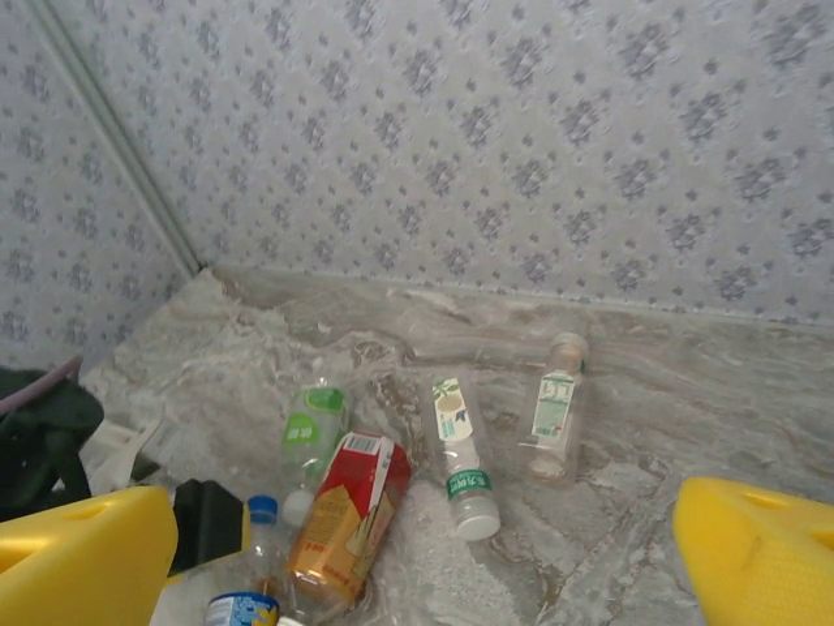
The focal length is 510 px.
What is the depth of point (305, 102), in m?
0.66
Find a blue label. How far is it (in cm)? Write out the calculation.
Pixel: (244, 607)
Opposite edges: (209, 609), (278, 609)
Size in pixels = 278 - 209 = 69 px
Physical size ~ 5.3 cm
Depth = focal length * physical size / size in pixels = 510 * 5.3 / 69 = 39.2 cm
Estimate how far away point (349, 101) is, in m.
0.63
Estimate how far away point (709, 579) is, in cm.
8.4
